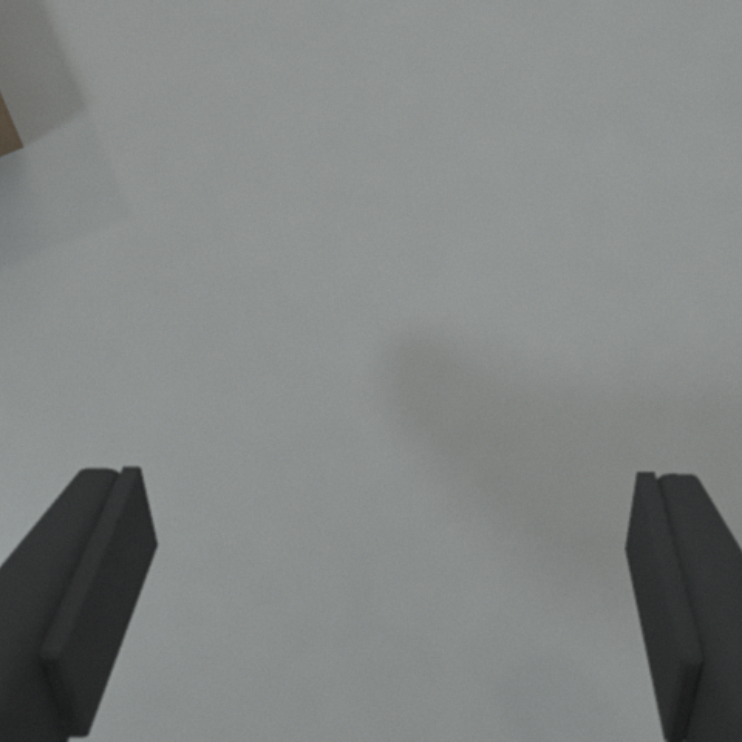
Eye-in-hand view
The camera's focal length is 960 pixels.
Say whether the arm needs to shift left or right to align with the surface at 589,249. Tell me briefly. Confirmed: right.
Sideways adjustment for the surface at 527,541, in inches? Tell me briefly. For the surface at 527,541: 0.9 in right.
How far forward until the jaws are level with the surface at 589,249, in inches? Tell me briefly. 3.0 in in the pointing direction.
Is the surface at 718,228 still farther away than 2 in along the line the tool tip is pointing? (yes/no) yes
